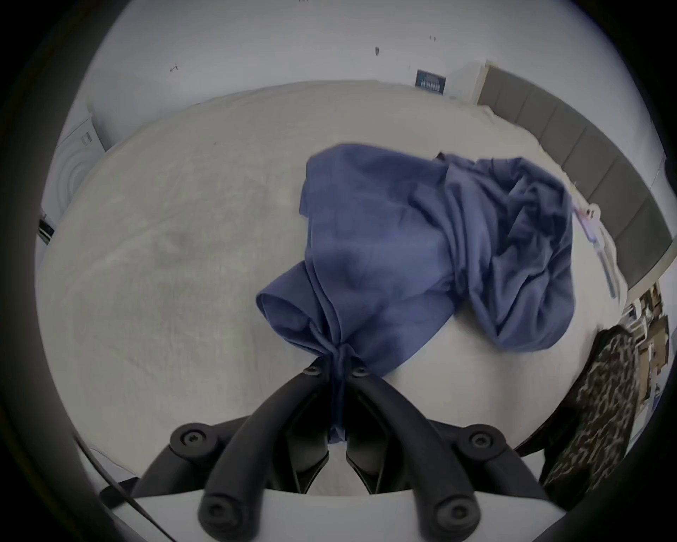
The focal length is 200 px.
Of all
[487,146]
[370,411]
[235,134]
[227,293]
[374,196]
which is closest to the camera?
[370,411]

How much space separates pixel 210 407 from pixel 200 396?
0.01 m

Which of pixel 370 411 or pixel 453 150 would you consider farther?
pixel 453 150

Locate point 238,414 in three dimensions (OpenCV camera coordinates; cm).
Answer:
(-6.8, 9.6, 10.0)

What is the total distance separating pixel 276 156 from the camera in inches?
8.68

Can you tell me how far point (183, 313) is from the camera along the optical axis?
0.410ft

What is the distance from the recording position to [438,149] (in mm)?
265

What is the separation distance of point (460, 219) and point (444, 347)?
11.0 centimetres

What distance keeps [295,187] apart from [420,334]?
178 mm

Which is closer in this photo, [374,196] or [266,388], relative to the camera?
[266,388]

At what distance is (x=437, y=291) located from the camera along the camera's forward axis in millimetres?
148

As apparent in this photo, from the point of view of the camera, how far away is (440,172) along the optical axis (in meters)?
0.17

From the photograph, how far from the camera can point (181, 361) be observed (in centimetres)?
11.0

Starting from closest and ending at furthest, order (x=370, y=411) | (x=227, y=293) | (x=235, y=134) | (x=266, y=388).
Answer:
(x=370, y=411), (x=266, y=388), (x=227, y=293), (x=235, y=134)

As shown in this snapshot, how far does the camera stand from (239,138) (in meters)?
0.25

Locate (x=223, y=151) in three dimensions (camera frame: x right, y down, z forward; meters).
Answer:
(-0.173, -0.179, 0.231)

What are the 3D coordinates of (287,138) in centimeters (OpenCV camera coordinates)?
(-7.5, -19.6, 24.6)

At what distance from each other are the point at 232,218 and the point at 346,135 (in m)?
0.21

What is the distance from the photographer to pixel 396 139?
0.858 ft

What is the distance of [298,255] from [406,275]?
3.30 inches

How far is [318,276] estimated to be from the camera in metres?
0.13

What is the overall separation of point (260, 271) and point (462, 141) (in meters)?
0.44

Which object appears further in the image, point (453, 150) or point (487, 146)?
point (487, 146)
